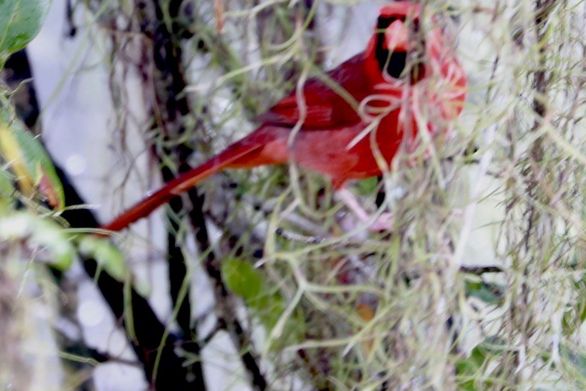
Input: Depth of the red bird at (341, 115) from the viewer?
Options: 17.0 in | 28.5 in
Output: 28.5 in
